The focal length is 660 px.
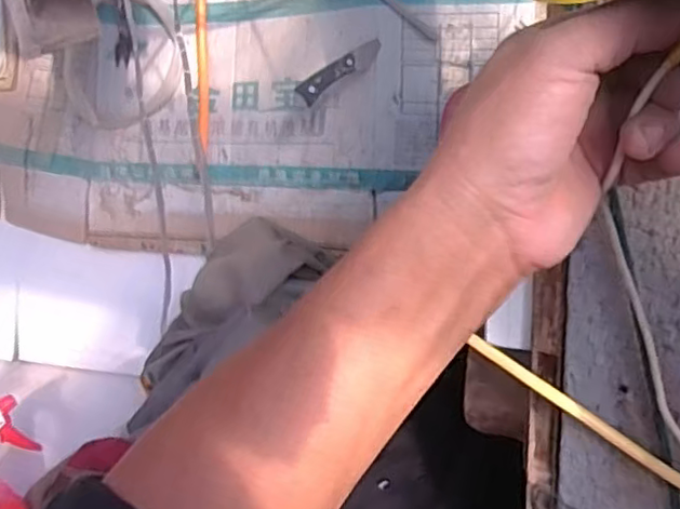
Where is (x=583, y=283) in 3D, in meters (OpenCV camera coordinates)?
(0.140, 0.014, 0.394)

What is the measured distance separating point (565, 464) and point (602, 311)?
110 mm

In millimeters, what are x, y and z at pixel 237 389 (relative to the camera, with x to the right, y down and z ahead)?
(-43, 54, 284)

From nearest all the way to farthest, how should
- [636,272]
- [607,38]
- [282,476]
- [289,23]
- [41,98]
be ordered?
[607,38]
[282,476]
[636,272]
[289,23]
[41,98]

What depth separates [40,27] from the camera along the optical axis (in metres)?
0.599

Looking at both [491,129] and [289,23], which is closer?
[491,129]

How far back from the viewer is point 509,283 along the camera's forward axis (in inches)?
10.45

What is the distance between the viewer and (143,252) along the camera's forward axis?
967 millimetres

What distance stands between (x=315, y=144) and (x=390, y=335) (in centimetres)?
60.7

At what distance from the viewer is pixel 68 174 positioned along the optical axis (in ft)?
3.212

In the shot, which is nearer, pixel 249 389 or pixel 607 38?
pixel 607 38

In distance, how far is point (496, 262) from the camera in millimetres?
260

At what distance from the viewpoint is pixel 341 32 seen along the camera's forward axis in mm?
799

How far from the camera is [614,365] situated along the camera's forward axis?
15.74 inches

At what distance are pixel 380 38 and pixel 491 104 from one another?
1.876 feet

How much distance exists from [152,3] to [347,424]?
0.808 m

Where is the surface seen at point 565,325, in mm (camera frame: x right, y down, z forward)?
(136, 40, 416)

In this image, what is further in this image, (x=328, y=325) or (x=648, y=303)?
(x=648, y=303)

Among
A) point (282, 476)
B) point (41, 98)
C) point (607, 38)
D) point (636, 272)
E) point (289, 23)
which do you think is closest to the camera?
point (607, 38)

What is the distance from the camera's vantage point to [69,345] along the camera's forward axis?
3.547 ft

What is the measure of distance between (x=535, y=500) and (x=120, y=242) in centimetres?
69.9

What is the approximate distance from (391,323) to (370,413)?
36 mm

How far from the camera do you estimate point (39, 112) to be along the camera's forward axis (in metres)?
0.986
